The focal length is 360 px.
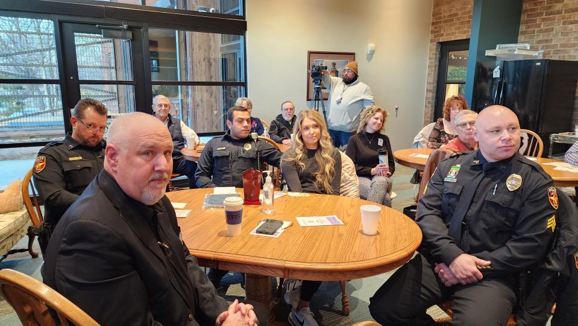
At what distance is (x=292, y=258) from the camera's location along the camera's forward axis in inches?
52.9

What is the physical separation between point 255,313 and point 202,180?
1.59 m

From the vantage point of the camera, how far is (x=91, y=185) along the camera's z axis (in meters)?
1.04

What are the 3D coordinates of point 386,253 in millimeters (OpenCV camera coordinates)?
(378, 351, 1394)

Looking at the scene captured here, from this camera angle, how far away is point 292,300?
205 cm

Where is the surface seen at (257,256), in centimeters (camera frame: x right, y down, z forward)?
(-12, 35, 136)

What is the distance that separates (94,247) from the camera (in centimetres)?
90

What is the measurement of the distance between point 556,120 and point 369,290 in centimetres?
431

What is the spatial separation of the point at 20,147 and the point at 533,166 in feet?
16.6

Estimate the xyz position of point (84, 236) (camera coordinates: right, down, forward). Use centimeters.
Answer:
(-51, 18, 90)

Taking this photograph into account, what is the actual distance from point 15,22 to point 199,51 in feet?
7.14

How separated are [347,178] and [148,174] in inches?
74.2

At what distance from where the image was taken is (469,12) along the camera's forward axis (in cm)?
612

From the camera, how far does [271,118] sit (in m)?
5.63

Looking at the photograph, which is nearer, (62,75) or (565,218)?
(565,218)

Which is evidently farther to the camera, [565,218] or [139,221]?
[565,218]

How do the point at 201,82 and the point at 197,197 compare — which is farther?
the point at 201,82

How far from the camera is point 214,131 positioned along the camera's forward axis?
547cm

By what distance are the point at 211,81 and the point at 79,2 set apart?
1815 millimetres

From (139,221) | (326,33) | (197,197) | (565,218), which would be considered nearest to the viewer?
(139,221)

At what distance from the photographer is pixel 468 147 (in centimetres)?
279

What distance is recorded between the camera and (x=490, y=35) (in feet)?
18.1

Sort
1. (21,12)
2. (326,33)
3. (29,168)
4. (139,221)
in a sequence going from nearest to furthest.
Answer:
1. (139,221)
2. (21,12)
3. (29,168)
4. (326,33)
